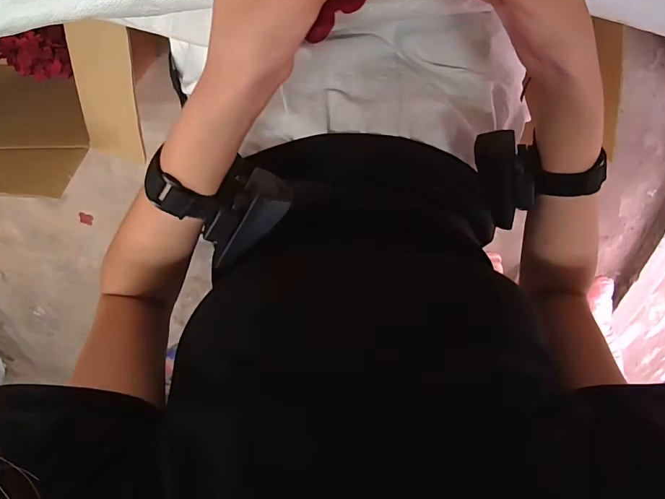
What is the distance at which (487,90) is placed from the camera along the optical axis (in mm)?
357

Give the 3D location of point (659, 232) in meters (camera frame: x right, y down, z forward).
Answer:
(1.243, -0.011, 1.350)

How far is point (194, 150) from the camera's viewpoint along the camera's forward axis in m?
0.240

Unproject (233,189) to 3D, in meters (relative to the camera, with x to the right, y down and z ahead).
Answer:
(-0.061, -0.037, 0.270)

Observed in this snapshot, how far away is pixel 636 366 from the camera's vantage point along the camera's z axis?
223.3cm

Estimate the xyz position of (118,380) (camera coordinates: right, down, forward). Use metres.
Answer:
(-0.126, 0.084, 0.240)

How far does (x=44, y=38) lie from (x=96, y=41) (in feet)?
1.306

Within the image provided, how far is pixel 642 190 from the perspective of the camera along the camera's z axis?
4.052 feet

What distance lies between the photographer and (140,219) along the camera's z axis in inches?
11.41

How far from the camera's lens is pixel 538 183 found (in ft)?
0.919

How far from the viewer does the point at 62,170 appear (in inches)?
23.52

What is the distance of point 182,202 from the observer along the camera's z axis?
261mm

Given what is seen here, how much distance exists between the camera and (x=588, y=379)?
260mm
